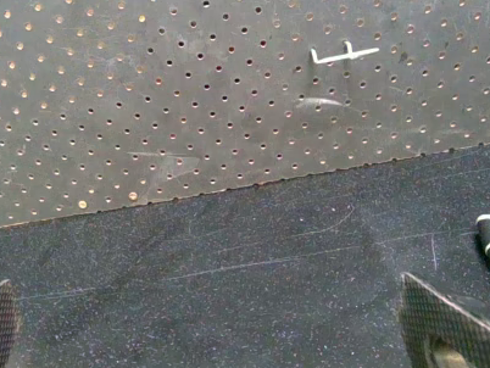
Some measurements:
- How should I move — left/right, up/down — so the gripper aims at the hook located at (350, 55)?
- 4.3 inches right, 0.1 inches up
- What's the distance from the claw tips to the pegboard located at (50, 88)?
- approx. 11.3 inches
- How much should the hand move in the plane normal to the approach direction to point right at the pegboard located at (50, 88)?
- 5.6 inches left, 1.0 inches down
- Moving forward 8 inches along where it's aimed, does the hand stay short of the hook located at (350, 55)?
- yep
